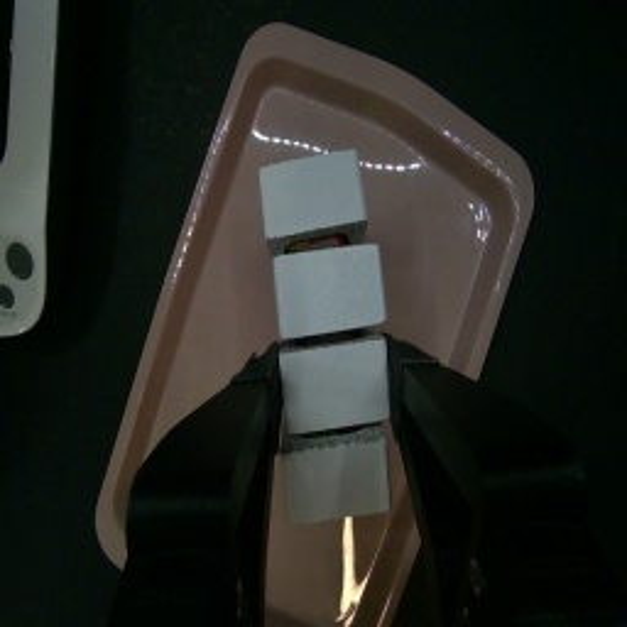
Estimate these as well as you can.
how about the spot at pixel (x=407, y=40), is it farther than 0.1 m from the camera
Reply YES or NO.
YES
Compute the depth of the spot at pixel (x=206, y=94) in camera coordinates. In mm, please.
194 mm
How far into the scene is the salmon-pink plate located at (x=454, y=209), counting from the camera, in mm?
192 mm
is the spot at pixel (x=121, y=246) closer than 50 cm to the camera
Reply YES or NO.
YES
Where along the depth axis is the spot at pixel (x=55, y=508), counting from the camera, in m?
0.200 m
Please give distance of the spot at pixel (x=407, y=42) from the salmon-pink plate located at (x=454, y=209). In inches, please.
2.6 in
